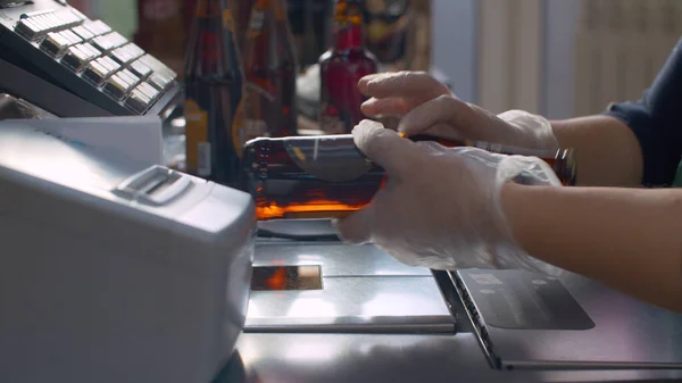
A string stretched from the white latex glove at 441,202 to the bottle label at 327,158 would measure 9 centimeters.
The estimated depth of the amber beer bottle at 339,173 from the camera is 92 centimeters.
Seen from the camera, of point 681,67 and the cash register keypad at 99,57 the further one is point 681,67.
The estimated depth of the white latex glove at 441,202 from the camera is 91 centimeters.
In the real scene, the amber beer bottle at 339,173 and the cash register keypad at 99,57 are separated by 22 centimeters, point to point.
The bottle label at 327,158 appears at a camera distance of 92 centimeters.
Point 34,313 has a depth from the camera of 79 centimeters.
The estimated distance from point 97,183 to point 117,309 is 8 centimeters.
